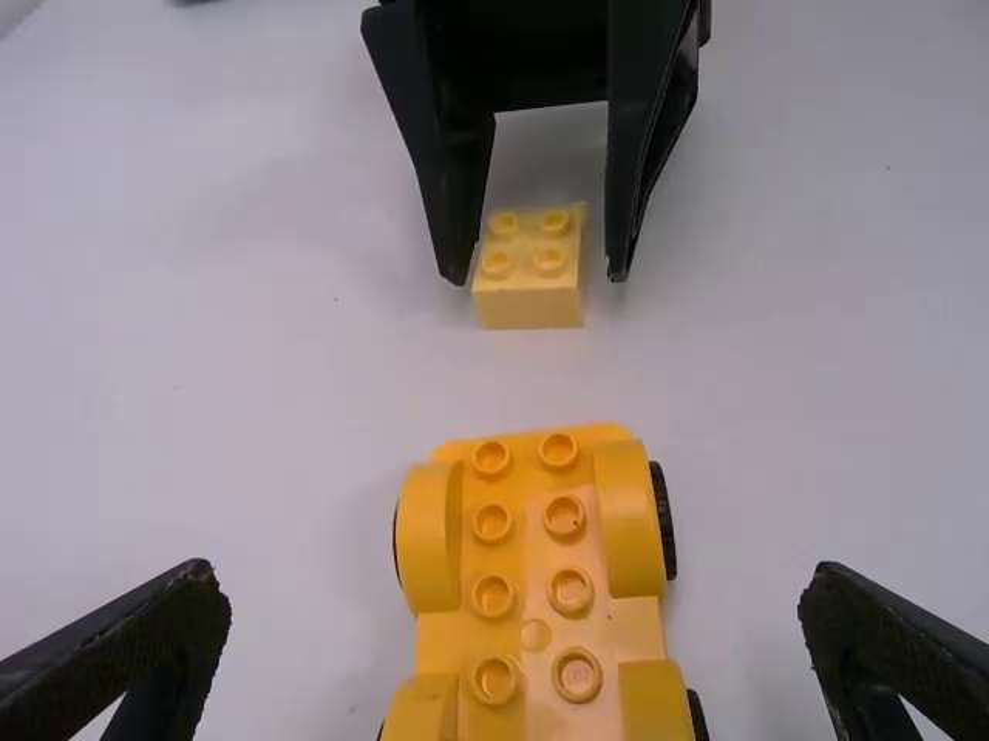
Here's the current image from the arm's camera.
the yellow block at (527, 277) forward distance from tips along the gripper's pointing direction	4.2 inches
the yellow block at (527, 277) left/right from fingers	0.2 inches to the right
